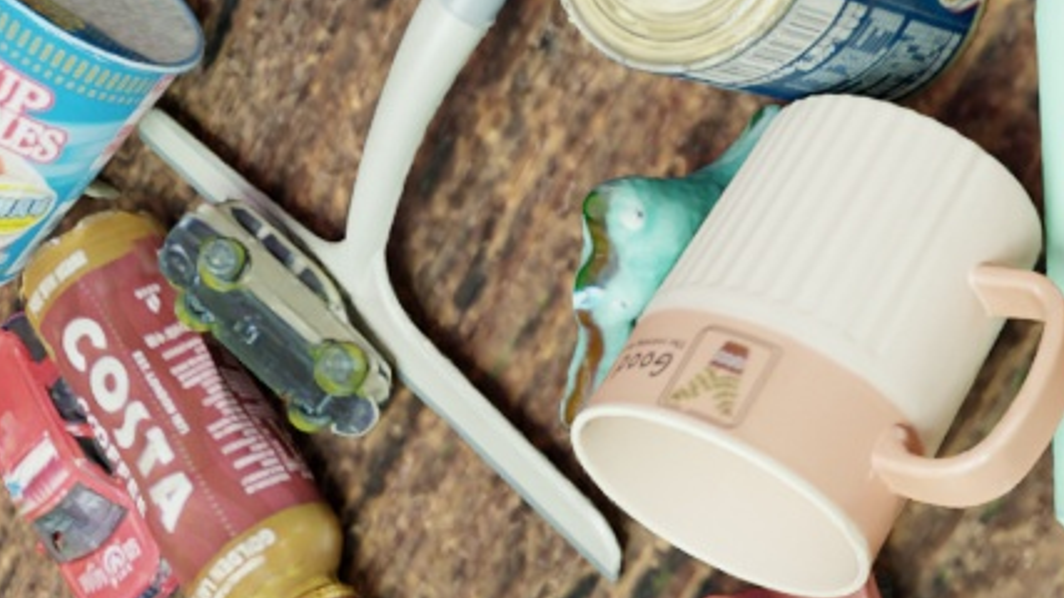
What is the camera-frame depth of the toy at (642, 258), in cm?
63.9
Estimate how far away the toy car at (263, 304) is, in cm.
74.1
